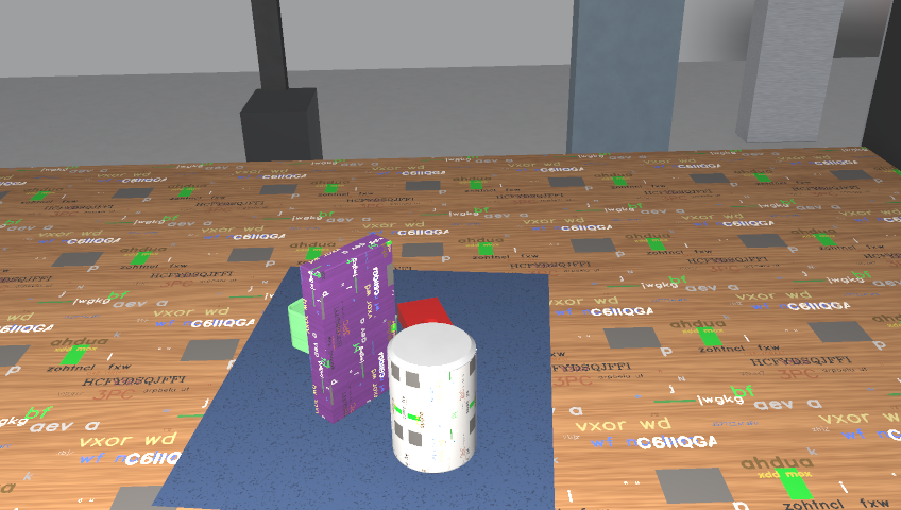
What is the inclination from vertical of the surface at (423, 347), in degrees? 90
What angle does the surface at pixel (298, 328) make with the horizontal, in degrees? 90
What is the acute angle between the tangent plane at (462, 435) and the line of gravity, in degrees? 0
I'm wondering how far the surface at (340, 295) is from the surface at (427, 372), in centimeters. 12
